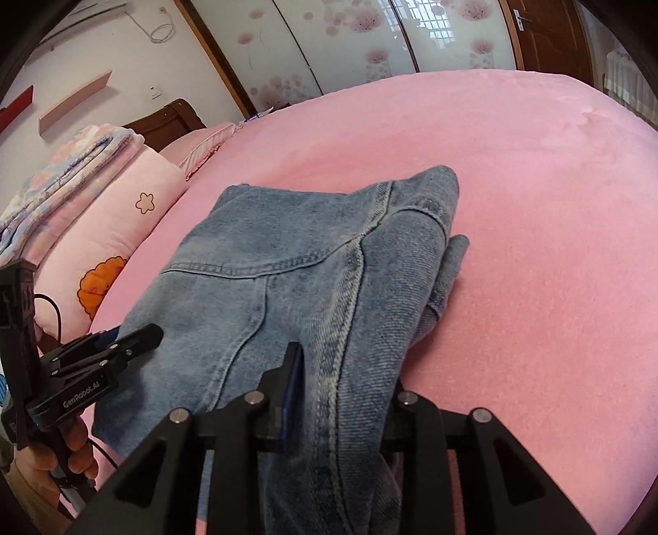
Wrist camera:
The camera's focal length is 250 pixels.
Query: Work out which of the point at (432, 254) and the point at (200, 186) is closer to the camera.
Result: The point at (432, 254).
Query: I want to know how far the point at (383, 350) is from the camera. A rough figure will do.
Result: Around 9cm.
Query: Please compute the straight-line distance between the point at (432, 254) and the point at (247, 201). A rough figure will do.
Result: Around 19cm.
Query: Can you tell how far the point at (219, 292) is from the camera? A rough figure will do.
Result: Around 17cm.
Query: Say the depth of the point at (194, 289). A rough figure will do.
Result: Around 18cm.
